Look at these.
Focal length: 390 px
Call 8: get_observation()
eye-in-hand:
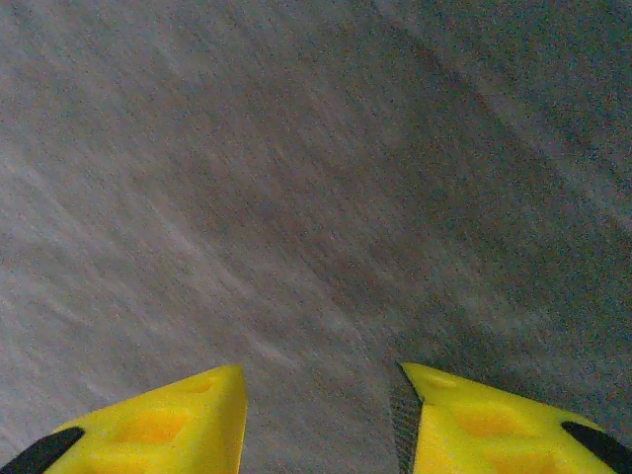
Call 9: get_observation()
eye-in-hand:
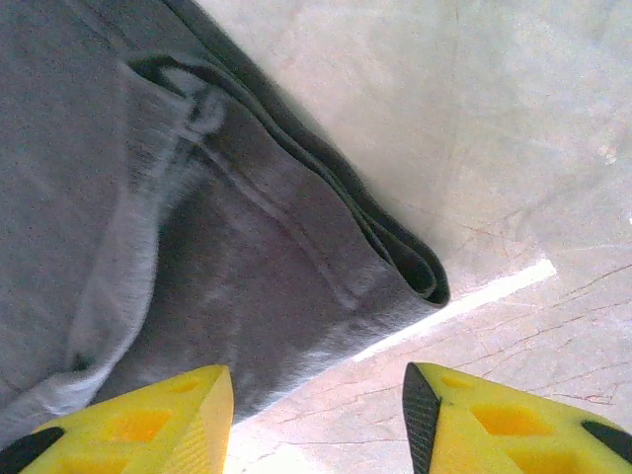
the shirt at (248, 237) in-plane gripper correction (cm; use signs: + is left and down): [+2.4, -1.3]
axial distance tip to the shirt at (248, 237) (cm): 5.3
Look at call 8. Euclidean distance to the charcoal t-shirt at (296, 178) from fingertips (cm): 4.9
